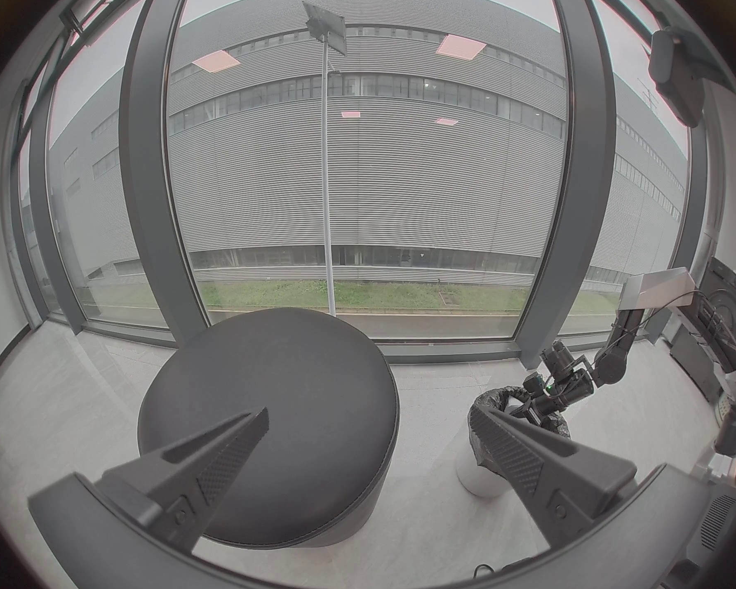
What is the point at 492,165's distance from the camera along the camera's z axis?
1.793 ft

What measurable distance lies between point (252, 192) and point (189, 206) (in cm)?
26.4

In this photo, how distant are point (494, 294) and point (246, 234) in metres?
0.930

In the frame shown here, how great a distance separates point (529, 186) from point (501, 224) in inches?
6.53

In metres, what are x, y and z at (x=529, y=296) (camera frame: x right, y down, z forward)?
(0.662, 0.003, 0.754)

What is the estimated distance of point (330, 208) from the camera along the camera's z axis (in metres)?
0.621

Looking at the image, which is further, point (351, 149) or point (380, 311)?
point (380, 311)

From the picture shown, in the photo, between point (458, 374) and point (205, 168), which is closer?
point (205, 168)

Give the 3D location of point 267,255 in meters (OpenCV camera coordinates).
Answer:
(-0.340, -0.132, 0.688)

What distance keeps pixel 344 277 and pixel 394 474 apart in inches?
24.49

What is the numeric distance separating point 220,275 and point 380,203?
63.5 centimetres

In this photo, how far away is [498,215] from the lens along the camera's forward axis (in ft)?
2.043

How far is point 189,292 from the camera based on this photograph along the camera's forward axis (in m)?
0.692

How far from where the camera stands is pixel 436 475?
449 millimetres

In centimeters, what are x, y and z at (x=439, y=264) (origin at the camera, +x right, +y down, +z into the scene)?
(24.7, -10.4, 71.5)

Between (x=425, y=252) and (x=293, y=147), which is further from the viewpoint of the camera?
(x=425, y=252)

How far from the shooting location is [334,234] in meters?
0.665

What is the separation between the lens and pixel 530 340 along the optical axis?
748 mm

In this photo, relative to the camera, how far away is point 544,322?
2.207 feet

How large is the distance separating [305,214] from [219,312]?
56.7 centimetres

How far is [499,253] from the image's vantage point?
69.0 cm
